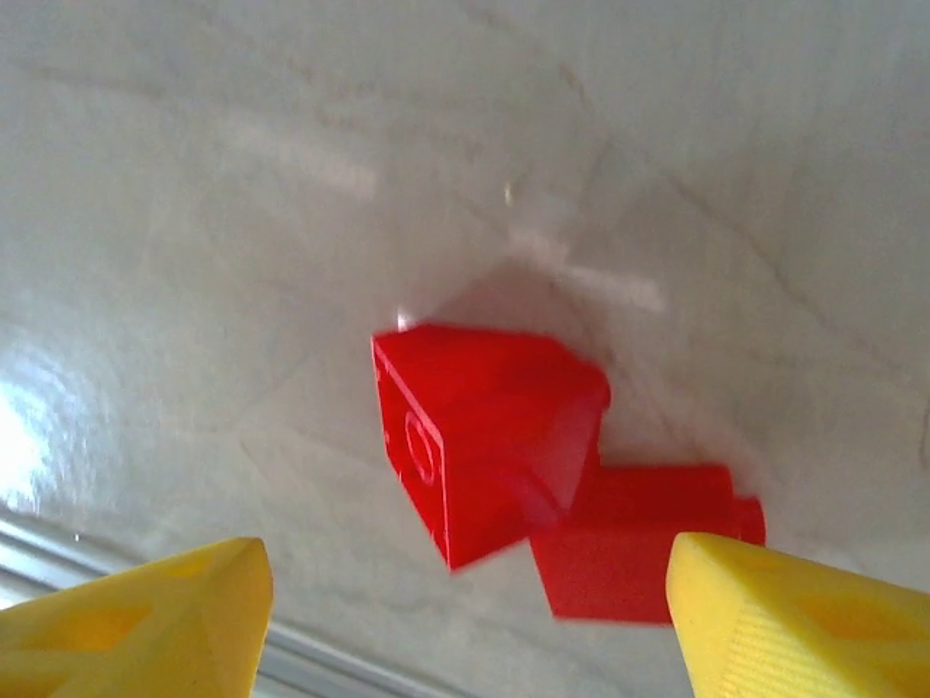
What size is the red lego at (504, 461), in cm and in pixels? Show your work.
Real size ≈ 3.7 cm
Edge pixels: (483, 330), (517, 539)
Size in pixels = √((517 − 483)² + (539 − 330)²) = 212 px
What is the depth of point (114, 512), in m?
0.176
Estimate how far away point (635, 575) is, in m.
0.110
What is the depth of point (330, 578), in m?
0.168
